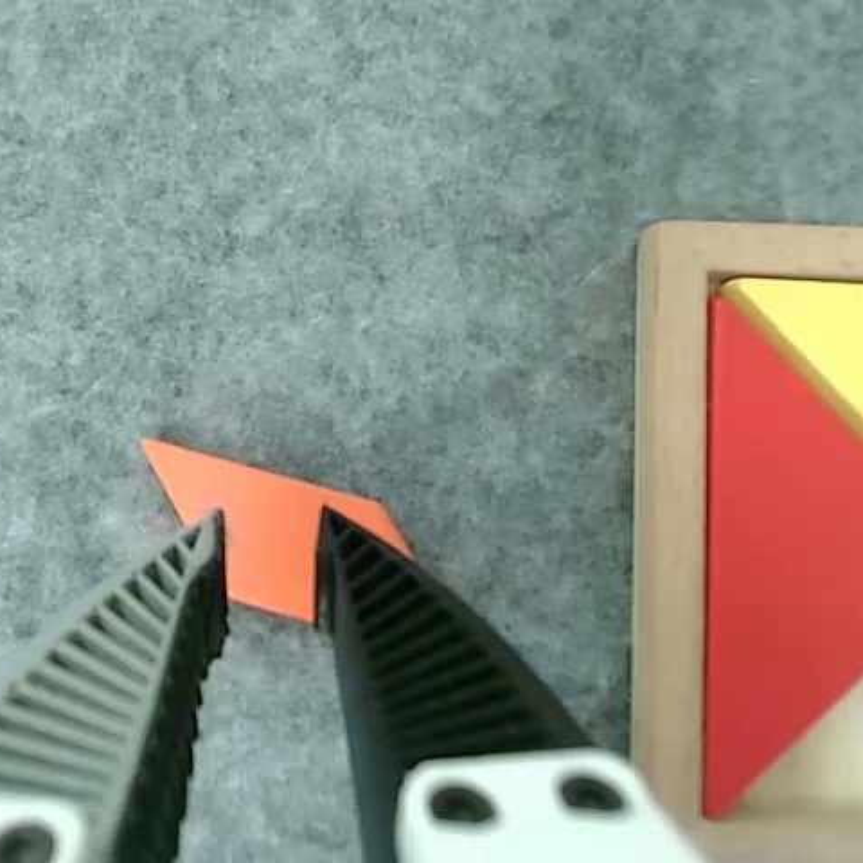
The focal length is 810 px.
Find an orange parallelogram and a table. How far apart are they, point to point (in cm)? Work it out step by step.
Orange parallelogram: pixel (256, 489), depth ~ 14.3 cm
Table: pixel (13, 218), depth ~ 15.6 cm
Offset in the image plane ~ 7.0 cm
Depth offset = 15.6 - 14.3 = 1.3 cm
Straight-line distance = sqrt(offset in the image plane**2 + depth offset**2) = sqrt(7.0**2 + 1.3**2) = 7.1 cm
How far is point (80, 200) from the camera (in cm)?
15.6
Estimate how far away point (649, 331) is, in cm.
14.6
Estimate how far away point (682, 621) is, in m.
0.139
